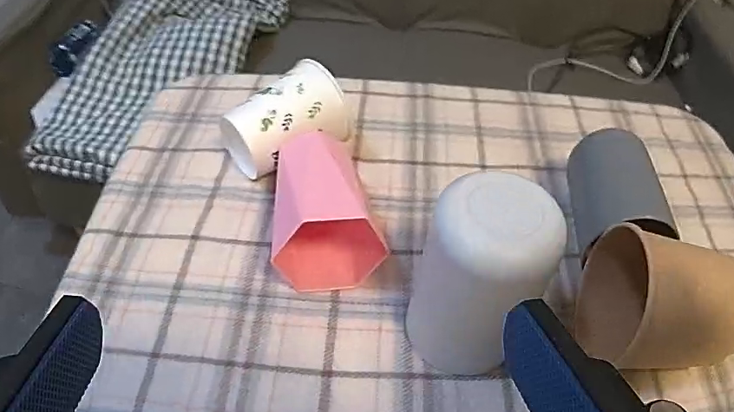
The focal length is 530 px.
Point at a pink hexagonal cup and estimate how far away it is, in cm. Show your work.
Position in the image: (328, 245)
Edge pixels: (285, 145), (343, 288)
Span in the image = √((343 - 285)² + (288 - 145)²) = 154 px
Real span ≈ 10.2 cm
Distance from the camera = focal length · real span / span in the image = 530 · 10.2 / 154 = 35.1 cm
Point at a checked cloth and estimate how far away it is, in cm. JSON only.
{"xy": [193, 22], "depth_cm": 89.4}
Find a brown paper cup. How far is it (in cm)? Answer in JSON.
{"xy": [656, 304], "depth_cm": 22.0}
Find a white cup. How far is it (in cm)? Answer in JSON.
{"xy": [304, 100], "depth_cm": 38.4}
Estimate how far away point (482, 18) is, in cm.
99.0
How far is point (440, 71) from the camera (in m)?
0.90
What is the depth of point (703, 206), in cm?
37.1
